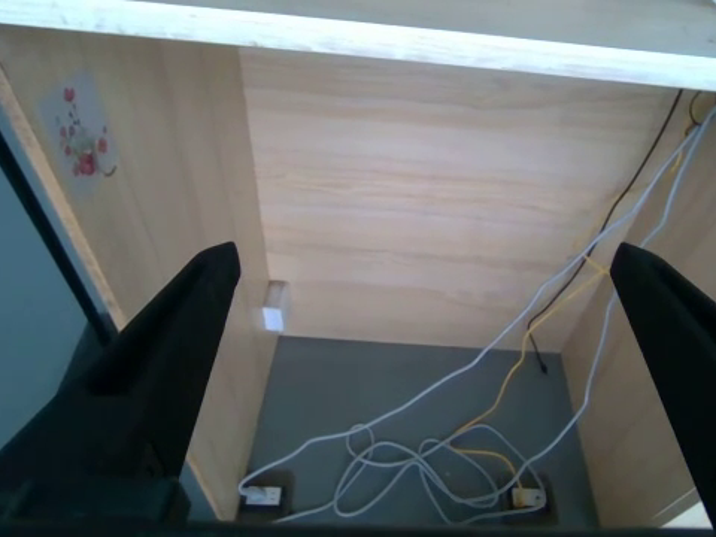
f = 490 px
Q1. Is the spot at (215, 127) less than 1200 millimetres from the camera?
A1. yep

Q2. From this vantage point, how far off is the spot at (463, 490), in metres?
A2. about 1.08 metres

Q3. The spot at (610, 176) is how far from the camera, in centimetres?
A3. about 91 centimetres

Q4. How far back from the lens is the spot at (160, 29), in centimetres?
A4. about 25 centimetres

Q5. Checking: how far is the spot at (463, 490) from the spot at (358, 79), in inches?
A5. about 34 inches

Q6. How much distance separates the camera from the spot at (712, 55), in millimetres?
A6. about 229 millimetres

